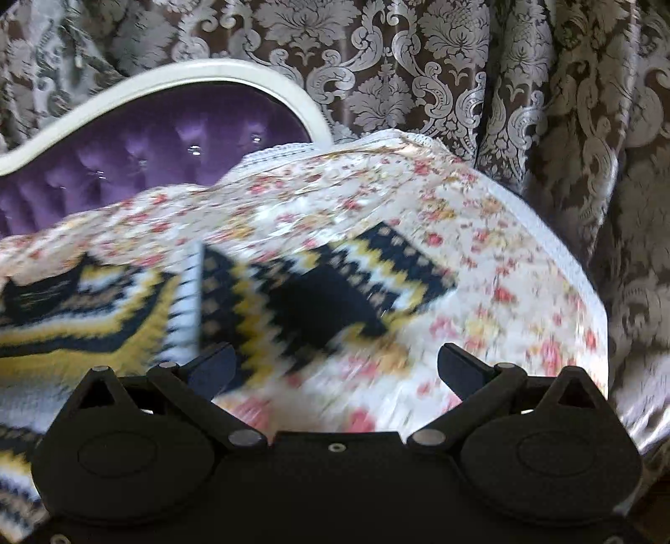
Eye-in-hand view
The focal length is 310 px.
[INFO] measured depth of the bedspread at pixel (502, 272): 28.4 cm
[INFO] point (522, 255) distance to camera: 30.4 cm
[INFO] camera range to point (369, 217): 34.3 cm
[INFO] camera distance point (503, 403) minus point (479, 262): -22.8 cm
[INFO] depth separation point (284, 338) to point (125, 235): 11.2 cm
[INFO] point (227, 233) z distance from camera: 32.8 cm
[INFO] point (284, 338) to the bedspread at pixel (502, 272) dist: 21.9 cm
